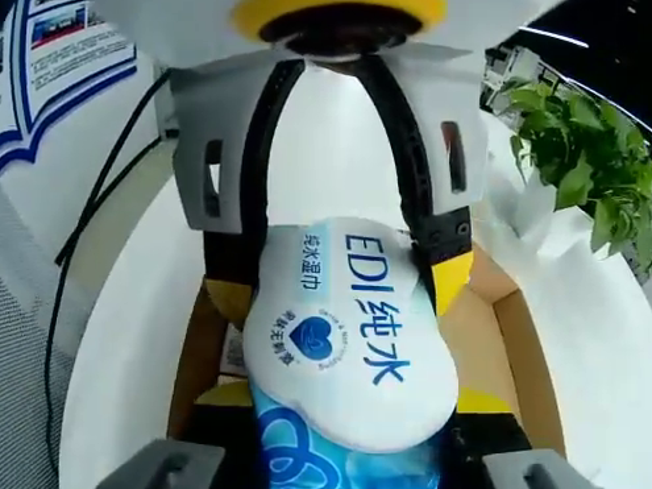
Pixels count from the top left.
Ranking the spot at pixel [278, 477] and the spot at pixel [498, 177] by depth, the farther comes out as the spot at pixel [498, 177].
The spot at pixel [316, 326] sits 0.089m from the camera.
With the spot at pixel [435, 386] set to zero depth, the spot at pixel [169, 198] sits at 0.282m.
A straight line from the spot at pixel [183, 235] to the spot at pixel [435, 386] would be 0.324m long.
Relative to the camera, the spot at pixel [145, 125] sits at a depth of 1.716m.
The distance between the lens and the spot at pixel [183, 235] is 0.314m.
